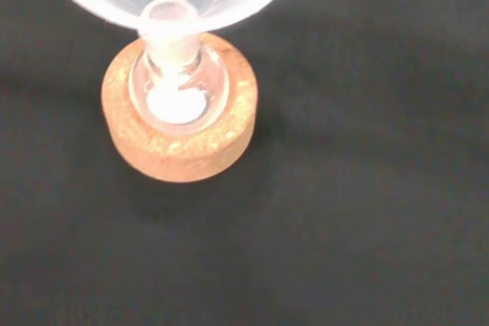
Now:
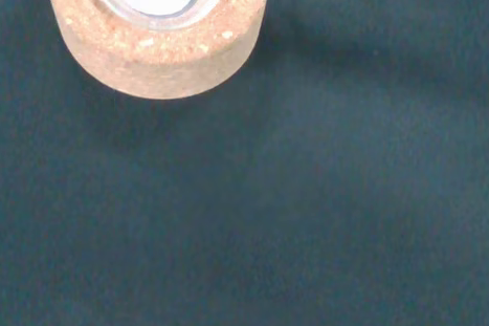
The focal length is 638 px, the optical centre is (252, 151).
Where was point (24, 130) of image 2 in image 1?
[91, 212]
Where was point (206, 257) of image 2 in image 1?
[225, 293]
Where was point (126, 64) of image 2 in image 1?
[161, 161]
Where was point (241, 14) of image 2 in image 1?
[238, 119]
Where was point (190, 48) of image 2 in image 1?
[204, 147]
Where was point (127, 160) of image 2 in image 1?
[164, 228]
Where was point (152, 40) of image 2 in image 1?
[178, 143]
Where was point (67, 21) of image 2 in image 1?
[120, 135]
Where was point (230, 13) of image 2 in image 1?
[231, 119]
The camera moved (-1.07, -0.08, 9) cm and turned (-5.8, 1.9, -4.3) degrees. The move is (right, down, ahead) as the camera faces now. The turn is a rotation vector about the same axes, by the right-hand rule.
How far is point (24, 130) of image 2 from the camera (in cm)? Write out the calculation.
Match in image 1: (91, 212)
Lens distortion: small
Without the rotation = (91, 212) rotated by (5.8, -1.9, 4.3) degrees = (67, 134)
Shift in x = 67 - 24 = 43 px
Pixels from centre = 67 - 252 = -185 px
Depth = (focal length * move right - pixels from centre * move ahead) / shift = (638 * (-1.07) - (-185) * 9) / 43 = (-682.66 - (-1665)) / 43 = 982.34 / 43 = 22.8 cm
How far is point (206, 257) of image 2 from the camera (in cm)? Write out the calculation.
Match in image 1: (225, 293)
Lens distortion: small
Without the rotation = (225, 293) rotated by (5.8, -1.9, 4.3) degrees = (196, 224)
Shift in y = 224 - 257 = -33 px
Pixels from centre = 224 - 151 = 73 px
Depth = (focal length * move down - pixels from centre * move ahead) / shift = (638 * (-0.08) - 73 * 9) / (-33) = (-51.04 - 657) / (-33) = -708.04 / (-33) = 21.5 cm
